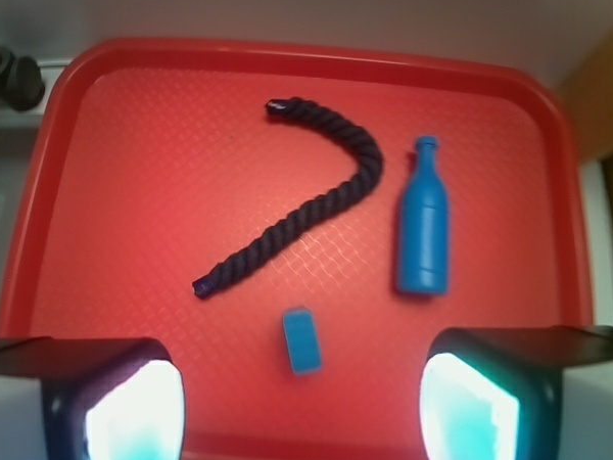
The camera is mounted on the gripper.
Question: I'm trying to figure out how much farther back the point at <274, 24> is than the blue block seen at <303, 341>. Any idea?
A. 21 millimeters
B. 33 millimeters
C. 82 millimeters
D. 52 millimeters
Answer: C

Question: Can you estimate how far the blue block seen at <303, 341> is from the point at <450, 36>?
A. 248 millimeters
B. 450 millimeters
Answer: A

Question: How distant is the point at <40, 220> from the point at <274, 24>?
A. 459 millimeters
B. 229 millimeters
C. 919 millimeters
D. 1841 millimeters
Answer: B

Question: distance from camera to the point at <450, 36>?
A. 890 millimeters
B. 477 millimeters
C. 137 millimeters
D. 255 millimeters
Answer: D

